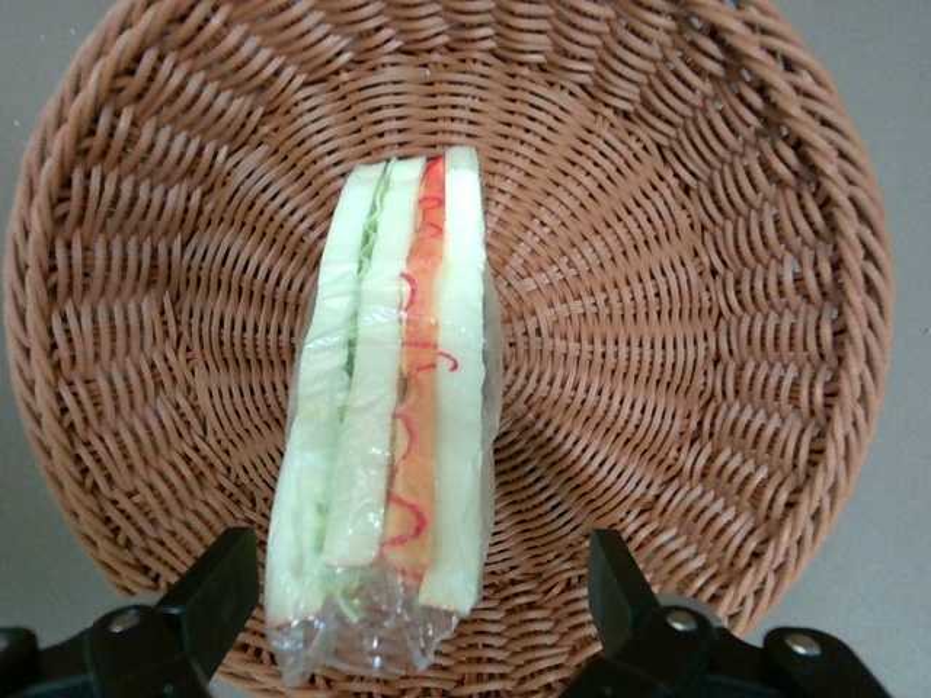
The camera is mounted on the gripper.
- Which way and how far, on each of its three axes, should the hand travel to reach the sandwich at (392, 409)?
- 0.3 inches to the left, 1.7 inches up, 0.6 inches back.
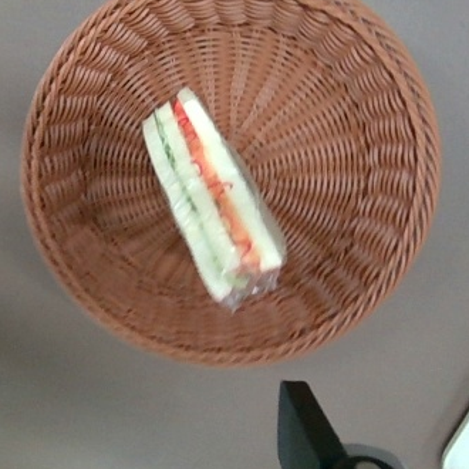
- Which way and how far, on each of its three axes, should the hand travel to reach the sandwich?
- 1.8 inches to the right, 1.1 inches up, 7.8 inches forward.
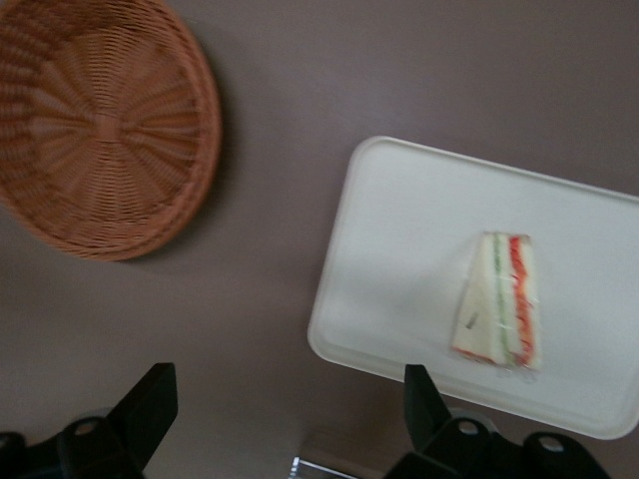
- Which way and how far, on each of its three axes, should the hand travel to reach the reddish-brown woven basket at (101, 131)?
- 9.6 inches to the left, 5.3 inches up, 12.3 inches forward.
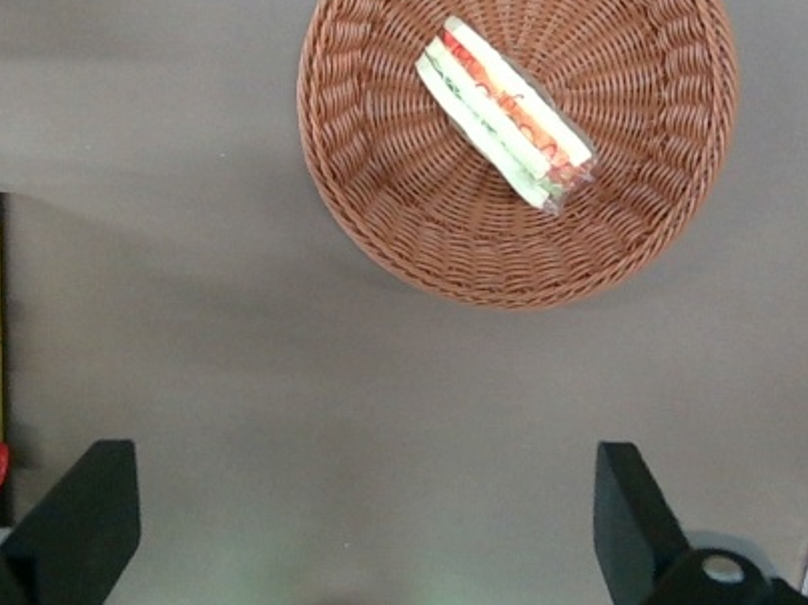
- Which way and how far, on each of its three axes, should the hand travel to reach the sandwich?
- 2.4 inches to the right, 2.1 inches up, 13.4 inches forward.
